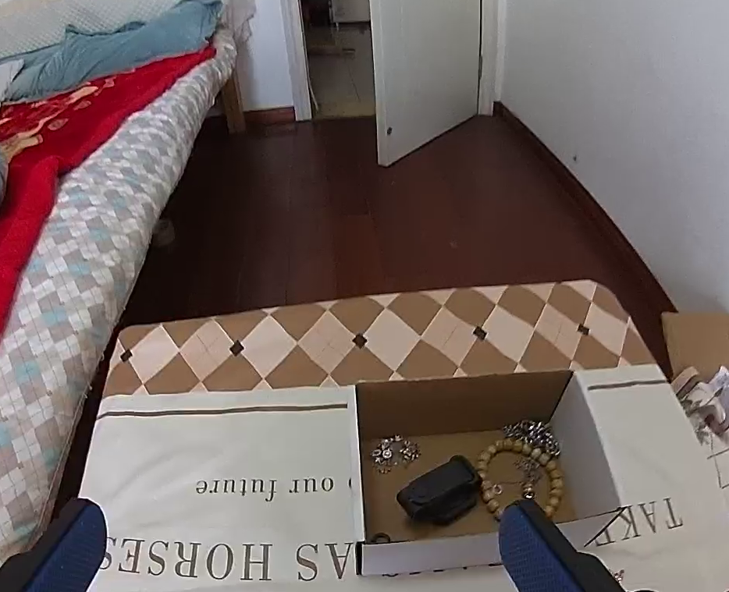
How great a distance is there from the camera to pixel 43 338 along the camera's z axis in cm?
45.8

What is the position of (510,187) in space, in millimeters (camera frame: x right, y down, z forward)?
(521, -393, 1630)

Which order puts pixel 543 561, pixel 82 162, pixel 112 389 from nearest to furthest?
1. pixel 543 561
2. pixel 112 389
3. pixel 82 162

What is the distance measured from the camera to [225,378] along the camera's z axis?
427 millimetres

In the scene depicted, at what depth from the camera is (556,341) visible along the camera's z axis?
1.518 feet

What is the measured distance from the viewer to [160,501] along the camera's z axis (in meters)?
0.33

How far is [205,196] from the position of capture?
5.270ft

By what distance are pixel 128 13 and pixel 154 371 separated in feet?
6.02

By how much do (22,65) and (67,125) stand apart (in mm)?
981

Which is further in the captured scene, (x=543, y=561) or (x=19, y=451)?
(x=19, y=451)

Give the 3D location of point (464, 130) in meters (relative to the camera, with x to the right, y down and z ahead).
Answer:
(0.452, -0.738, 2.018)

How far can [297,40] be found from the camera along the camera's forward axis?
6.100ft

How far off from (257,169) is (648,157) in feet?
4.39

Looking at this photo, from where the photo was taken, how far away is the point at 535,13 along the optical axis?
1.57 metres

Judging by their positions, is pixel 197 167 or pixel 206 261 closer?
pixel 206 261

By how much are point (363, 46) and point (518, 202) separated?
2.50m

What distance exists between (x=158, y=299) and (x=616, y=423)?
44.72 inches

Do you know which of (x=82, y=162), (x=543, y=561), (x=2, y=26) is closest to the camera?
(x=543, y=561)

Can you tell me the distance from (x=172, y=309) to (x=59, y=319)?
27.31 inches

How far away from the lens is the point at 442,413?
0.37 meters

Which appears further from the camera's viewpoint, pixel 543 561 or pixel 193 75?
pixel 193 75

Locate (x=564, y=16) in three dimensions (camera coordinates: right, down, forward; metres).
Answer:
(0.721, -0.988, 1.366)

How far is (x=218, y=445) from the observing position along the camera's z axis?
37.3 cm
